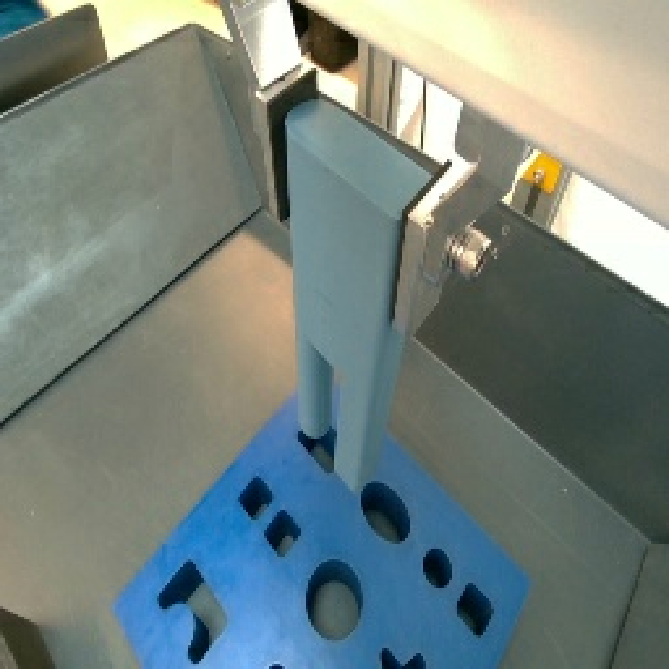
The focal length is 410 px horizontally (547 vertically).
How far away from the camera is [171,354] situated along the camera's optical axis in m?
0.481

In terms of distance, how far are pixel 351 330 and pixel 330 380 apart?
0.061 metres

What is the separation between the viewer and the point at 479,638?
296 mm

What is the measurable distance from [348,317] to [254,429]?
12.14 inches

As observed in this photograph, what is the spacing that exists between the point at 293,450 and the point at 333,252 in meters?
0.253

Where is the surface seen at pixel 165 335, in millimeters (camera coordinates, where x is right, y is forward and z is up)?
(-196, 495, -1)

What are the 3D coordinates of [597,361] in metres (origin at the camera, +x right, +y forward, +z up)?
(0.231, 0.346, -0.018)

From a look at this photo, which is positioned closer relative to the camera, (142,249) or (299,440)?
(299,440)

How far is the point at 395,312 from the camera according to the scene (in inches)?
5.12

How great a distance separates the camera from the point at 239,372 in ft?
1.534

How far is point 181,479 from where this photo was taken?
408 millimetres

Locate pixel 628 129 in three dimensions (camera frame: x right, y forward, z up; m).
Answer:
(0.047, 0.063, 0.024)

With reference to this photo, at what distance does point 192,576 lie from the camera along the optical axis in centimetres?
34.0

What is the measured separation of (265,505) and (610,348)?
317 mm

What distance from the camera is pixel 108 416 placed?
443mm

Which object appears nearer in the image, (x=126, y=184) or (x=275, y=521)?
(x=275, y=521)

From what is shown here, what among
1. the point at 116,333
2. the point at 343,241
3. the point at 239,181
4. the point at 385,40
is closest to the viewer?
the point at 385,40

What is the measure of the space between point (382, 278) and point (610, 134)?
6.7 centimetres

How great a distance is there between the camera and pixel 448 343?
0.458 m

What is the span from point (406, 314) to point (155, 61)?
529mm

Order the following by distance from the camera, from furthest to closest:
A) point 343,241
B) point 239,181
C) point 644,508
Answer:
point 239,181 → point 644,508 → point 343,241

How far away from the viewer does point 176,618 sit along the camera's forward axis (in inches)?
11.98

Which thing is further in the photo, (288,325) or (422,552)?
(288,325)
